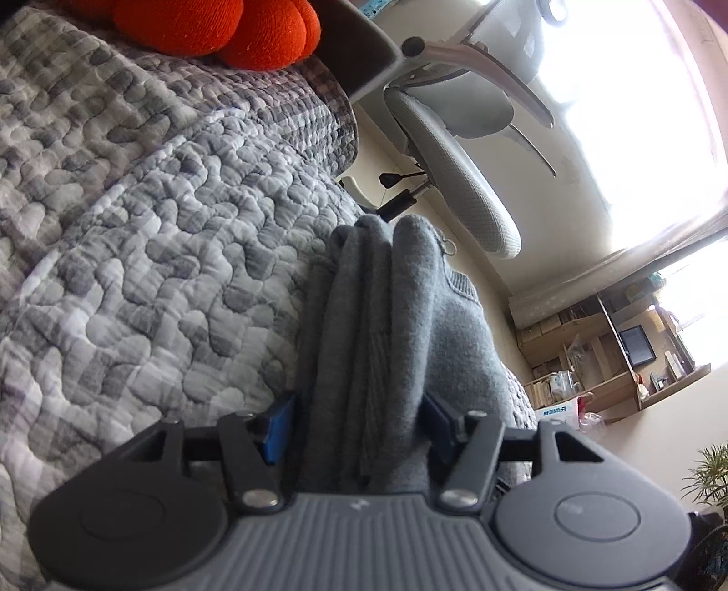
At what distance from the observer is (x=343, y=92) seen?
0.46m

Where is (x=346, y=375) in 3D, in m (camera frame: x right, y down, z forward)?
(-0.006, 0.024, 0.147)

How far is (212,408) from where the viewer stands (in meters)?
0.12

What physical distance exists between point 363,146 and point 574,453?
1856 mm

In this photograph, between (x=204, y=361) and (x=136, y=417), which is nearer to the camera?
(x=136, y=417)

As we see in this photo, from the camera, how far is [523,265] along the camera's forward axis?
219.0cm

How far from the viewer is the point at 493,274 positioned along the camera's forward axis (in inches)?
89.06

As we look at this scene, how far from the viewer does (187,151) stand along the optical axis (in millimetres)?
164

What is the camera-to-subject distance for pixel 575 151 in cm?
162.8

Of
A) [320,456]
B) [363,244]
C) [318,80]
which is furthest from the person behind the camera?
[318,80]

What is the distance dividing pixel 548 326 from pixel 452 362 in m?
2.35

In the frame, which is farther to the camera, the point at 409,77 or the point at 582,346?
the point at 582,346

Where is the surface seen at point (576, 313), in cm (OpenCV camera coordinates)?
(154.6, -4.1, 207.4)

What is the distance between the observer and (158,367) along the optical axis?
0.377 ft

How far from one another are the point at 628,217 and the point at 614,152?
1.613 feet

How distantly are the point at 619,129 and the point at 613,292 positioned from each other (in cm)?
121.8

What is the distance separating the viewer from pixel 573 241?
6.490 ft

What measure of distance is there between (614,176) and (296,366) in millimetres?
2476

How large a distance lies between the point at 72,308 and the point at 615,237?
2.70 m

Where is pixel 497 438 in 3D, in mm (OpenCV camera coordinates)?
(38, 33, 85)

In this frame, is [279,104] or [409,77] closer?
[279,104]

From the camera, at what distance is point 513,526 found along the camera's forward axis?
0.168ft

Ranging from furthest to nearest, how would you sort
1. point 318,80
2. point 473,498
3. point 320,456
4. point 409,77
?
1. point 409,77
2. point 318,80
3. point 320,456
4. point 473,498
